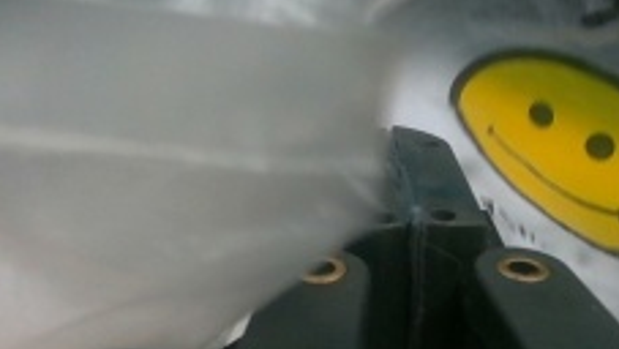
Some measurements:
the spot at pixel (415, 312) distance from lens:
8.8 centimeters.
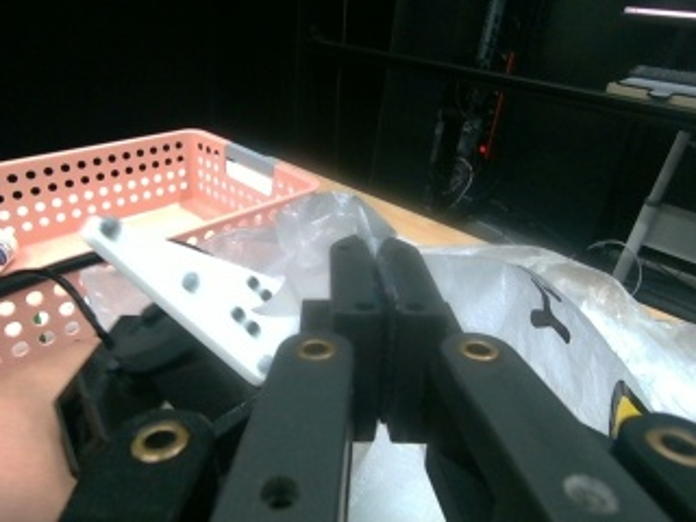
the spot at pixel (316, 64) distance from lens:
144.9 centimeters.
